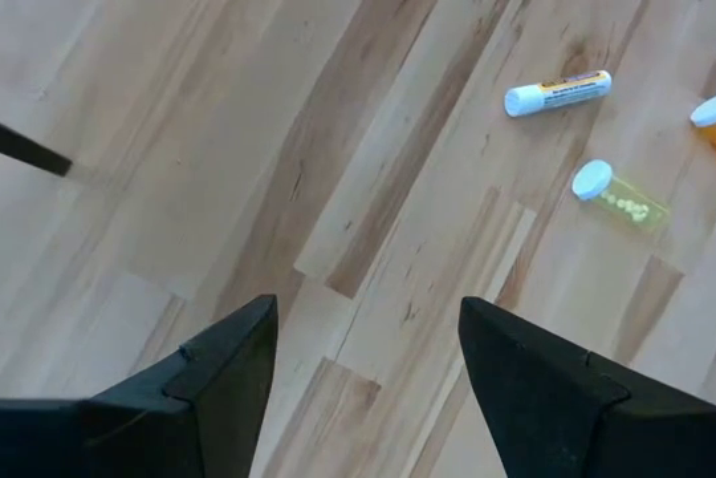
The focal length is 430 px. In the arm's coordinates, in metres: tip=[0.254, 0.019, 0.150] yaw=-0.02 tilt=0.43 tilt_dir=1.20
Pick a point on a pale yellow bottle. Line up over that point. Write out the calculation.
Pale yellow bottle: pixel (598, 187)
Going straight down, the gripper lands at: (314, 286)
Error right in the image ≈ 0.188 m
Error up in the image ≈ 0.064 m
Image right, in the arm's axes = (cos(yaw), sin(yaw)) = (cos(-0.02), sin(-0.02)) = (1.000, -0.020)
Image up, in the arm's axes = (-sin(yaw), cos(yaw)) = (0.020, 1.000)
Move = error right × image right + error up × image up = 0.188 × (1.000, -0.020) + 0.064 × (0.020, 1.000) = (0.189, 0.060) m
Goal = tip + move = (0.254, 0.019) + (0.189, 0.060) = (0.443, 0.079) m
Length of the move = √(0.189² + 0.060²) = 0.198 m
Lined up already (within 0.02 m)? 0.198 ≥ 0.02, so no
